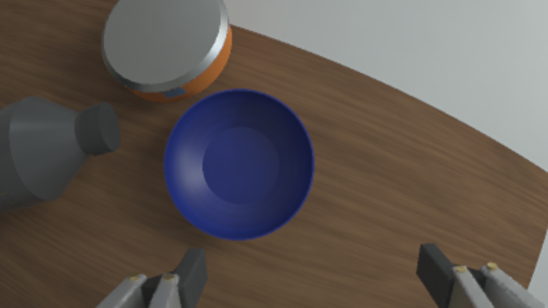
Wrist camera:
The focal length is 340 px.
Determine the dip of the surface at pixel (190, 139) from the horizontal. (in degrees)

42

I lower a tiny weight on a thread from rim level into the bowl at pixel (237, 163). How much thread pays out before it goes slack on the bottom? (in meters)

0.021

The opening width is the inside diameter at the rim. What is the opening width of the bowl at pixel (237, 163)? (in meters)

0.088

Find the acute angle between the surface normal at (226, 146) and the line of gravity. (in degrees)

0

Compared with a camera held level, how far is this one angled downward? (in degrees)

85

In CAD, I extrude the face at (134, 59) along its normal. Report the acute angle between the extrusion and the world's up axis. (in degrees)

0

